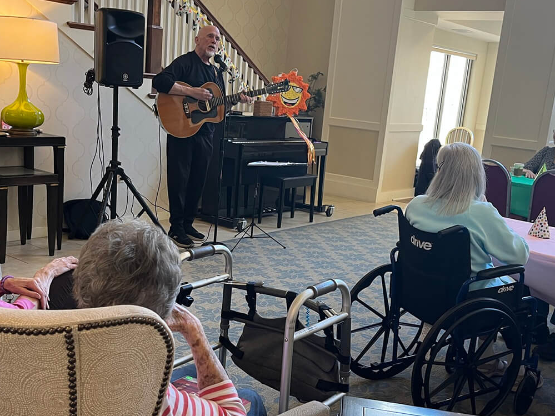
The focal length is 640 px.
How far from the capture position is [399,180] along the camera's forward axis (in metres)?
8.01

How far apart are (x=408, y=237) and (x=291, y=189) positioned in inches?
153

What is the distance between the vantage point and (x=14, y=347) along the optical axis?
795 millimetres

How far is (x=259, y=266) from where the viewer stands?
455cm

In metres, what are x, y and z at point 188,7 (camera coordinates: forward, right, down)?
(5.37, -0.74, -1.66)

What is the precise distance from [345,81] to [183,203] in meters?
3.50

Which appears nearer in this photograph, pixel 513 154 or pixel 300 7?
pixel 513 154

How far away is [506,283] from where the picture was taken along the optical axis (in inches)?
103

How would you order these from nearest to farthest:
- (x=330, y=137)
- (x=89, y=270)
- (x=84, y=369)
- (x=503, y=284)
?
(x=84, y=369) < (x=89, y=270) < (x=503, y=284) < (x=330, y=137)

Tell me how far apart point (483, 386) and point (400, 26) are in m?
5.46

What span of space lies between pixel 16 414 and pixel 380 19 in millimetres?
7169

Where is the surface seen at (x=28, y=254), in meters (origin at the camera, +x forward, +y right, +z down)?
(4.40, -1.73, 0.32)

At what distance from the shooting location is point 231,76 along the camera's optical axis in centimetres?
591

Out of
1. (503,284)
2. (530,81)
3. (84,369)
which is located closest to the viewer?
(84,369)

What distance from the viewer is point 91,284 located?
115 cm

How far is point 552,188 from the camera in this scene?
14.3 ft

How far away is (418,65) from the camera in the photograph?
7.73 metres

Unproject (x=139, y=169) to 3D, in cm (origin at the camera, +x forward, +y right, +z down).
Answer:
(547, -118, -32)

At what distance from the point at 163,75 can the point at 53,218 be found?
127 centimetres

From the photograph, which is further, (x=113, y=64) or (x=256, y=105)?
(x=256, y=105)

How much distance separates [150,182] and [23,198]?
1300mm

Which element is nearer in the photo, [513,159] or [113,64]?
[113,64]

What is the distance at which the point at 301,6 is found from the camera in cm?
835
